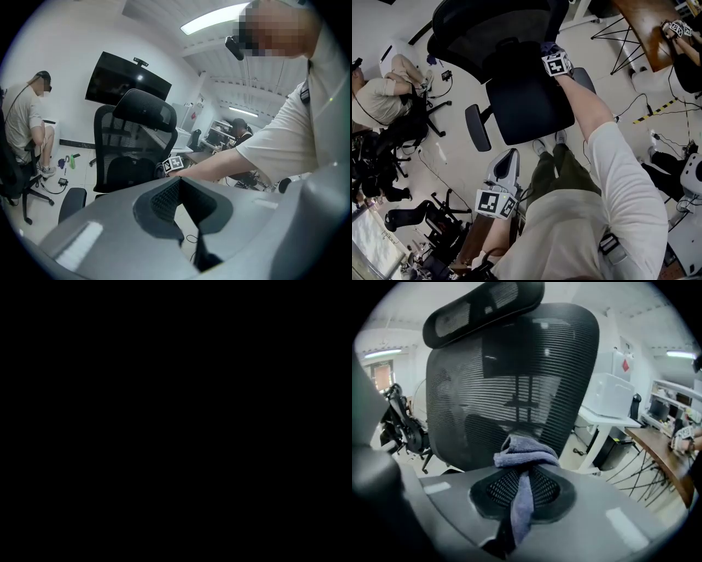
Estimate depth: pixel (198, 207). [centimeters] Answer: 7.1 cm
